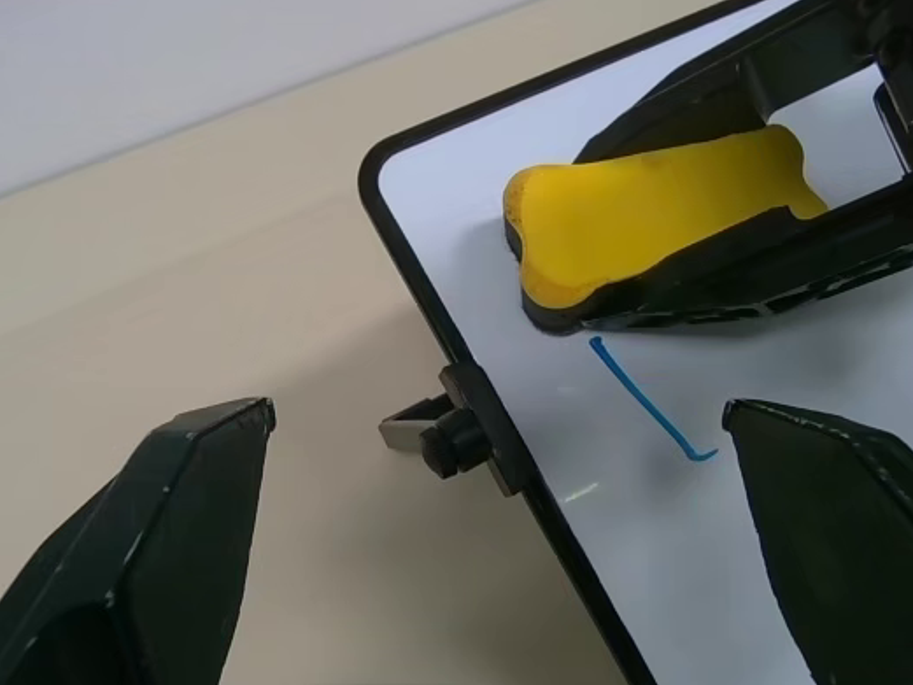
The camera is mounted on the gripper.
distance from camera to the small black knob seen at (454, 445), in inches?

6.4in

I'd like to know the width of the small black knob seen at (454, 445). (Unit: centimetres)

1.6cm

